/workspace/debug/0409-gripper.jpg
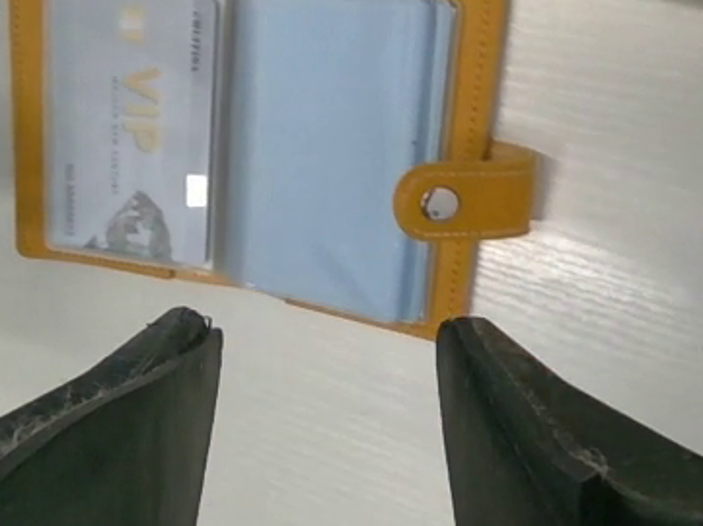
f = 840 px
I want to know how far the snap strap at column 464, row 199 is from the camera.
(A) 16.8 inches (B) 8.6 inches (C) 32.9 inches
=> (B)
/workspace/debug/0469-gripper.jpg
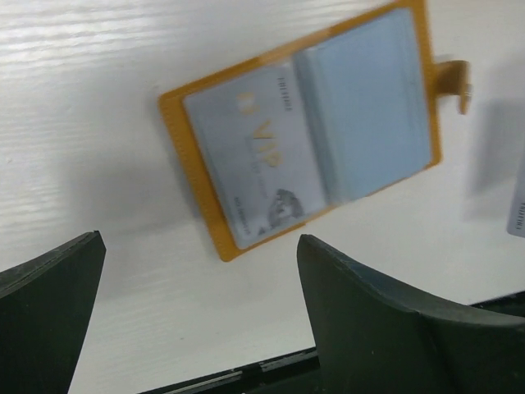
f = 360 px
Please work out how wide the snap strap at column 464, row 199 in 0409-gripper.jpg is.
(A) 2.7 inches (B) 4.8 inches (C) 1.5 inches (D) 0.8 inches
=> (D)
